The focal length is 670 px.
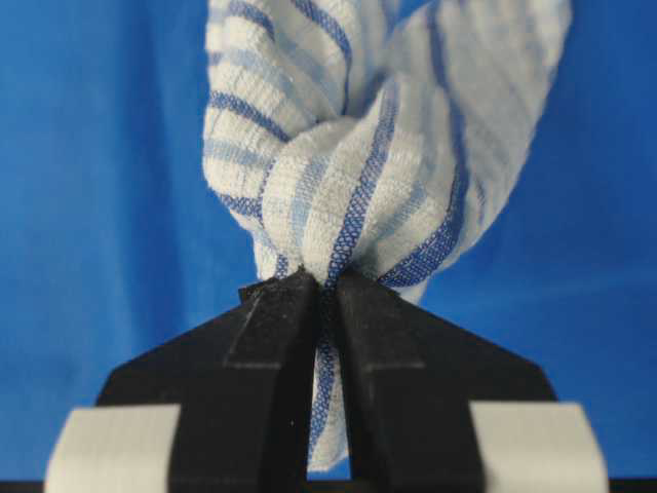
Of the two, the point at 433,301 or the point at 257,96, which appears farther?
the point at 433,301

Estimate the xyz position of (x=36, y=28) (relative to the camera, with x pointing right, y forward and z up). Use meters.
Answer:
(-0.156, 0.362, 0.124)

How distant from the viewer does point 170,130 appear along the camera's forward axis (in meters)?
0.337

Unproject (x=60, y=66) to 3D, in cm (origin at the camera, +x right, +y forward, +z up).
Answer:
(-14.1, 35.5, 10.1)

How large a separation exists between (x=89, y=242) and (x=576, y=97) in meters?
0.245

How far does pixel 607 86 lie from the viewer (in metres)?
0.311

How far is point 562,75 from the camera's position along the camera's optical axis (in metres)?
0.315

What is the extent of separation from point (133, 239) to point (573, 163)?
212 millimetres

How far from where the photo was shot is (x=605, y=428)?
0.921ft

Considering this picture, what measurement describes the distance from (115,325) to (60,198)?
74 mm

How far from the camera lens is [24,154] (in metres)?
0.347

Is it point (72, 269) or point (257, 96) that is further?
point (72, 269)

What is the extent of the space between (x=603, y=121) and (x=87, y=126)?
25.4cm

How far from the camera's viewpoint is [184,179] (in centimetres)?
33.0

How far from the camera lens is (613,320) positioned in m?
0.291

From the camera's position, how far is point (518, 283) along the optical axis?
0.299 metres

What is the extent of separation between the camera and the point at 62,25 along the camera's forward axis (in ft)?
1.180

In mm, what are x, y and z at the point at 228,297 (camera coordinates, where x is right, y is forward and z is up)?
(-45, 314, -19)

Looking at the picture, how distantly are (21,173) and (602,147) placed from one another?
0.287 meters
